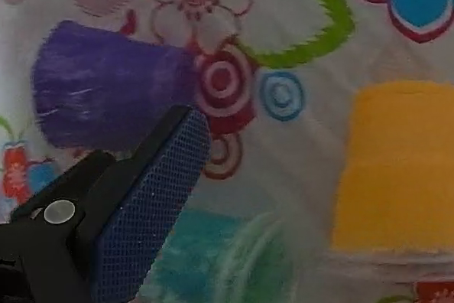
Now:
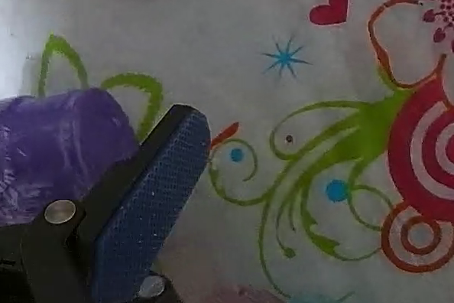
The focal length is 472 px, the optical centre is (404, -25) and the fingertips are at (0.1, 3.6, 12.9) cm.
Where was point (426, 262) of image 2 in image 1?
[226, 168]
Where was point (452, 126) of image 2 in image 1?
[212, 67]
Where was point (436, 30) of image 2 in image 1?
[186, 12]
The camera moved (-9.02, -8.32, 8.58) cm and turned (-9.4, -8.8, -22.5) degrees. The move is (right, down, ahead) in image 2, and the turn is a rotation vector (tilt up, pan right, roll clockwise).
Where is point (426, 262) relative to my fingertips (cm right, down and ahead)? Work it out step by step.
Match in image 1: (226, 168)
Lens distortion: too large to triangulate
Depth: about 15.7 cm
Right of the camera: about 0.8 cm
Down from the camera: about 11.0 cm
Offset = (right, down, depth) - fingertips = (0.8, 11.0, 15.7) - (0.1, 3.6, 12.9) = (0.7, 7.4, 2.8) cm
Between the fingers? no
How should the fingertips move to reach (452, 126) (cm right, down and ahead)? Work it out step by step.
Match in image 1: (212, 67)
Lens distortion: large, but it has little effect on this depth
Corrected for the turn = (212, 67) rotated by (9.4, 8.8, 22.5) degrees = (287, -74)
Disparity in y = -74 - 126 = -200 px
Pixels from centre = -74 - (-25) = -49 px
Depth = (focal length * move down - pixels from centre * move ahead) / disparity = (472 * (-8.32) - (-49) * 8.58) / (-200) = (-3927.04 - (-420.42)) / (-200) = -3506.62 / (-200) = 17.5 cm
Right of the camera: about 1.9 cm
Down from the camera: about 5.9 cm
Offset = (right, down, depth) - fingertips = (1.9, 5.9, 17.5) - (0.1, 3.6, 12.9) = (1.8, 2.3, 4.6) cm
Between the fingers? no
